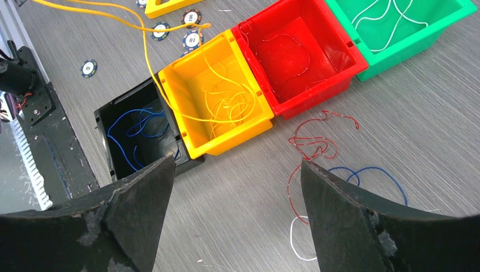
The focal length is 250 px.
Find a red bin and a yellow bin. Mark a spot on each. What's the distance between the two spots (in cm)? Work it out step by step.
Red bin: pixel (305, 59), depth ~ 37.9 cm
Yellow bin: pixel (205, 97), depth ~ 41.3 cm
Gap across the image ~ 16.9 cm
Depth gap = 41.3 - 37.9 = 3.4 cm
Total distance = sqrt(gap across the image**2 + depth gap**2) = sqrt(16.9**2 + 3.4**2) = 17.2 cm
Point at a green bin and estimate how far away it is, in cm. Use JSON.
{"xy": [438, 13], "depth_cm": 29.2}
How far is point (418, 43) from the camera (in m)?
0.297
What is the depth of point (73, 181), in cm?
45.6
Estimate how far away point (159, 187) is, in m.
0.124
